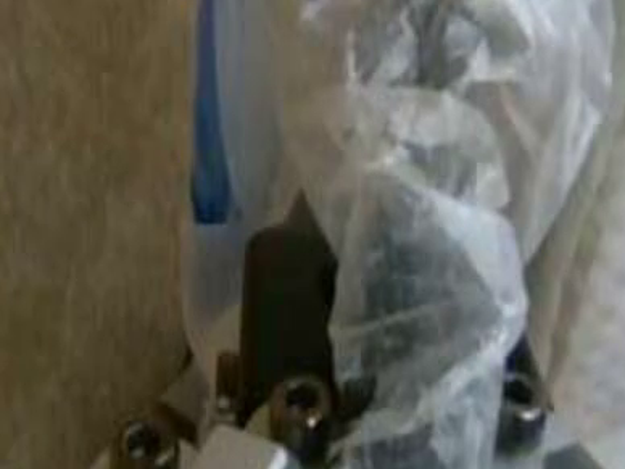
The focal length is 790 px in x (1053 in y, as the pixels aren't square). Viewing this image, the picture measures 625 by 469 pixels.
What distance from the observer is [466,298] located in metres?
0.101

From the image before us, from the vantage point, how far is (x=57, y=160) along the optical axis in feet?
1.237

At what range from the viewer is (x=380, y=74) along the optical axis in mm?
106

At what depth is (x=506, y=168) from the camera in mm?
107

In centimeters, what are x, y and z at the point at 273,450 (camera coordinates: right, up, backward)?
(-0.5, -1.9, -9.4)

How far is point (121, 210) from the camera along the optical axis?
0.379 meters

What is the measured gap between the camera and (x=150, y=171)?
0.385 m

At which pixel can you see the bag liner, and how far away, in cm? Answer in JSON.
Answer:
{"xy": [411, 120], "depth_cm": 10.4}

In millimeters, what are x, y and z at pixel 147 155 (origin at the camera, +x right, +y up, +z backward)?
(-82, 30, -386)

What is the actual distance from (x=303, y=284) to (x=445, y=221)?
26 mm

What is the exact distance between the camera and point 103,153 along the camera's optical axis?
0.382 metres

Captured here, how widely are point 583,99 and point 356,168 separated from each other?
33 millimetres

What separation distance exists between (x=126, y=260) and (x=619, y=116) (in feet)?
0.950

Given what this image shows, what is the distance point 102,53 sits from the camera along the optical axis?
392 mm

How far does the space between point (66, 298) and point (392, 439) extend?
29.7 cm
